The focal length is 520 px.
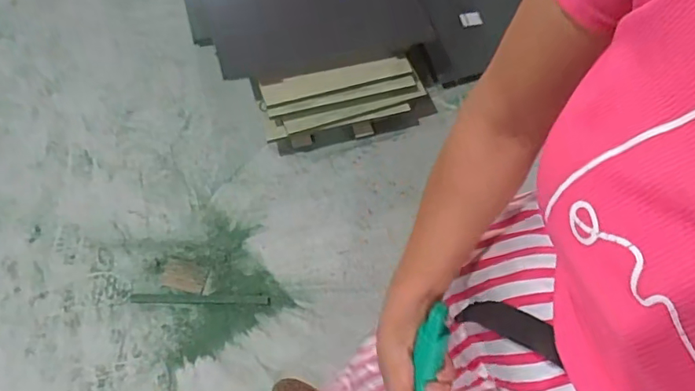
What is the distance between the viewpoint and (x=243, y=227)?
1.292 meters

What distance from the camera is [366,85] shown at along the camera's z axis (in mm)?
1342

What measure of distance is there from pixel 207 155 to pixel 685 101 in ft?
4.293

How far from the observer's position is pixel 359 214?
1.346 meters

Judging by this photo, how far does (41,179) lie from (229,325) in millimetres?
630

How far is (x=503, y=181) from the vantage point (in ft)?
1.343

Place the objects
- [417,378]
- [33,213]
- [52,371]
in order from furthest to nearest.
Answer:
[33,213] > [52,371] > [417,378]

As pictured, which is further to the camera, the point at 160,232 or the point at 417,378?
the point at 160,232

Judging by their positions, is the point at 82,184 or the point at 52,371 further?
the point at 82,184

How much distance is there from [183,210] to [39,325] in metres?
0.403

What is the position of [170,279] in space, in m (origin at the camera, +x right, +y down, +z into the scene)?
(-0.422, 0.199, 1.228)

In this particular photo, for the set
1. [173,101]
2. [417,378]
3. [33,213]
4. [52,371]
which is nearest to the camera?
[417,378]

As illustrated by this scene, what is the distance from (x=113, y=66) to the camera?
61.29 inches

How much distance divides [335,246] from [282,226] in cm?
14.4

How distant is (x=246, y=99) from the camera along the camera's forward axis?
146.3 centimetres

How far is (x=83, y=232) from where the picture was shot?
1269 mm

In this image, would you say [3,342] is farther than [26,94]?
No

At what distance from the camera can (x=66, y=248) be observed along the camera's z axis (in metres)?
1.249

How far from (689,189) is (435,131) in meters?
1.355

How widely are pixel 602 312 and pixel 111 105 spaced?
143.6cm

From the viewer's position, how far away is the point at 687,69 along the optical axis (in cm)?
17.3

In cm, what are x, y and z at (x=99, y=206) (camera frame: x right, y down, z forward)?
(-62.3, 2.9, 129.7)

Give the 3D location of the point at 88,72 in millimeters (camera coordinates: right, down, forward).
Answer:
(-779, -370, 1551)
